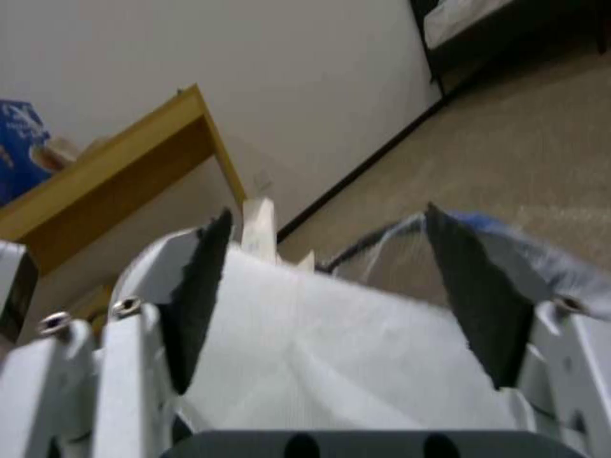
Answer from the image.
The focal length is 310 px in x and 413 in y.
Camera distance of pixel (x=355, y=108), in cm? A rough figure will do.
Close to 210 centimeters.

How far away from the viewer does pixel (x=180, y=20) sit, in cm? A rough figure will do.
About 167 centimeters.

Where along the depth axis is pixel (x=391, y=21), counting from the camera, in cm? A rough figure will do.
214 centimeters, roughly.

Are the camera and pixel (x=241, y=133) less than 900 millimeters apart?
no

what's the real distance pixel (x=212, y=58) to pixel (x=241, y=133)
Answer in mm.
roughly 345 millimeters

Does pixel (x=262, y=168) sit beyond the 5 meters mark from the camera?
no

